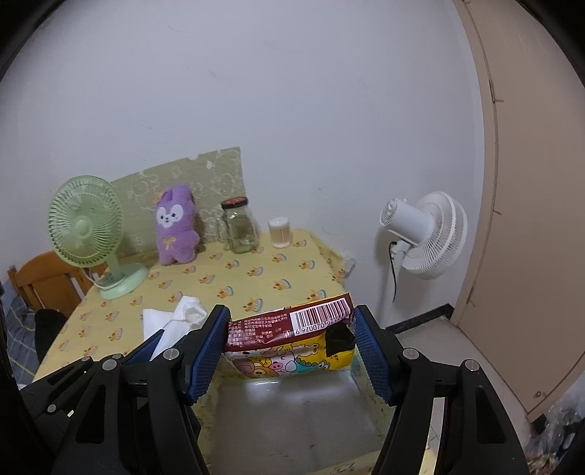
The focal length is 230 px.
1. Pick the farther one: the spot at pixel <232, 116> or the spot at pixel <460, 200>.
spot at pixel <460, 200>
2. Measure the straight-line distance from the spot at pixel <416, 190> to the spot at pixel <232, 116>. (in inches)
27.2
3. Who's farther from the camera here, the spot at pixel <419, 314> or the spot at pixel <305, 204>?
spot at pixel <419, 314>
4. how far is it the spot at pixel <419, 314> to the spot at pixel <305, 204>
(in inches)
36.4
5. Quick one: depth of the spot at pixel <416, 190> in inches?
29.1
